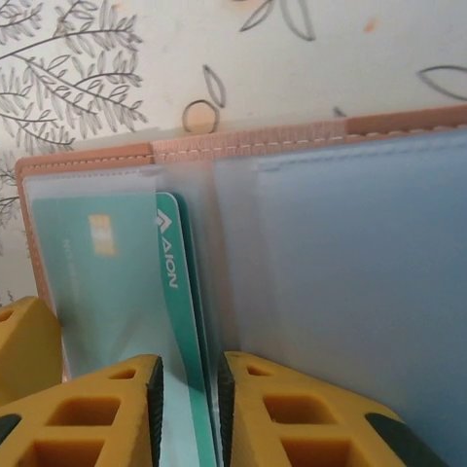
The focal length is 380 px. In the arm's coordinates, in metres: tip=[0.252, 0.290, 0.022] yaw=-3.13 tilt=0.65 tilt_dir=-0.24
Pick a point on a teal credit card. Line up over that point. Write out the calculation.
Teal credit card: pixel (114, 257)
Spot straight below the gripper: (202, 363)
Error right in the picture ≈ -0.029 m
Error up in the picture ≈ 0.022 m
Picture right, in the arm's axes = (cos(yaw), sin(yaw)) = (cos(-3.13), sin(-3.13)) = (-1.000, -0.012)
Picture up, in the arm's axes = (-sin(yaw), cos(yaw)) = (0.012, -1.000)
Move = error right * picture right + error up * picture up = -0.029 * (-1.000, -0.012) + 0.022 * (0.012, -1.000) = (0.029, -0.022) m
Goal = tip + move = (0.252, 0.290) + (0.029, -0.022) = (0.281, 0.268) m
Distance to move = sqrt(0.029^2 + (-0.022)^2) = 0.036 m
Lined up to begin with (within 0.02 m)? 0.036 >= 0.02, so no
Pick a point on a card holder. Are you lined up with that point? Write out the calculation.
Card holder: pixel (347, 250)
Spot straight below the gripper: (202, 363)
Error right in the picture ≈ 0.030 m
Error up in the picture ≈ 0.036 m
Picture right, in the arm's axes = (cos(yaw), sin(yaw)) = (cos(-3.13), sin(-3.13)) = (-1.000, -0.012)
Picture up, in the arm's axes = (-sin(yaw), cos(yaw)) = (0.012, -1.000)
Move = error right * picture right + error up * picture up = 0.030 * (-1.000, -0.012) + 0.036 * (0.012, -1.000) = (-0.030, -0.036) m
Goal = tip + move = (0.252, 0.290) + (-0.030, -0.036) = (0.222, 0.254) m
Distance to move = sqrt((-0.030)^2 + (-0.036)^2) = 0.047 m
Lined up (within 0.02 m)? 0.047 >= 0.02, so no
